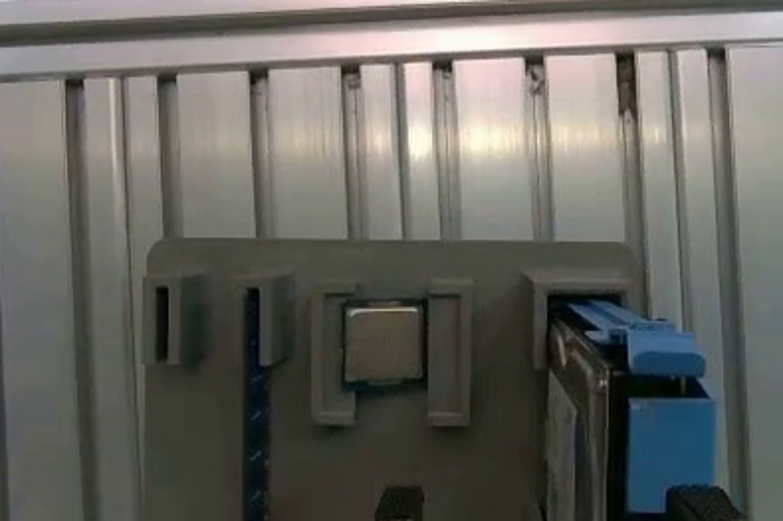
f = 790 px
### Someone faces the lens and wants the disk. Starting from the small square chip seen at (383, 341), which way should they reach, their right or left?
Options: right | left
left

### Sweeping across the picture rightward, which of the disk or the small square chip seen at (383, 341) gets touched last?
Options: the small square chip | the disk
the disk

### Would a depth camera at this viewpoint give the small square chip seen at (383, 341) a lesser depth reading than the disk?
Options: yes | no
no

